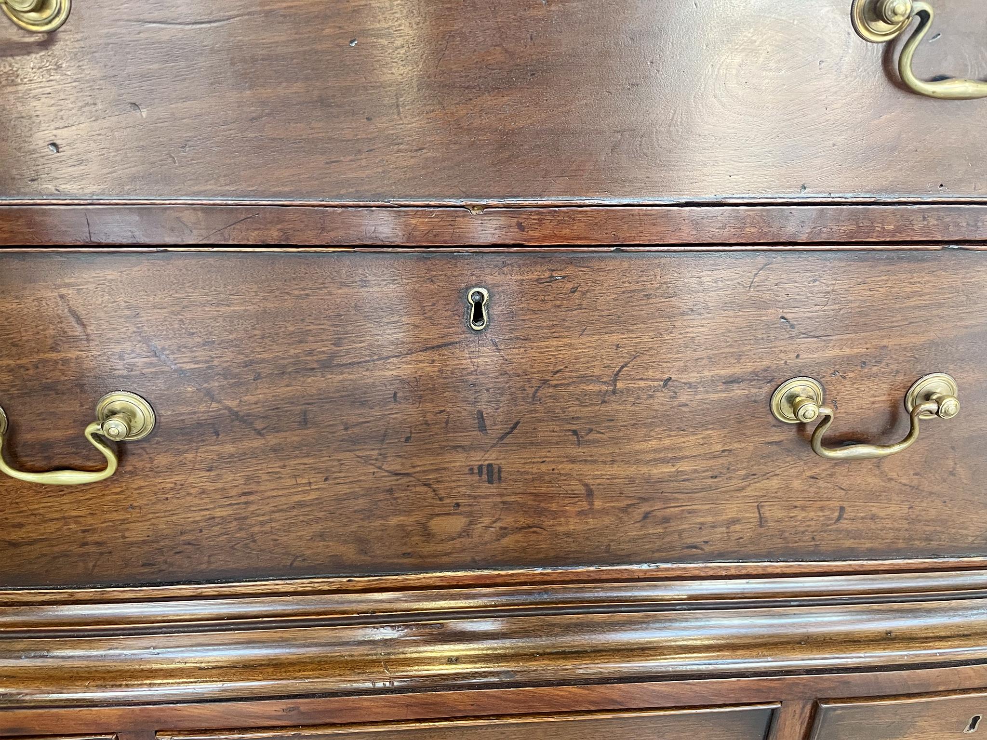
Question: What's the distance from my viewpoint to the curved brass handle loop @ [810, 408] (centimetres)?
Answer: about 56.0 centimetres

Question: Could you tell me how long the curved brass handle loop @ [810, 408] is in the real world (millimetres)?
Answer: about 118 millimetres

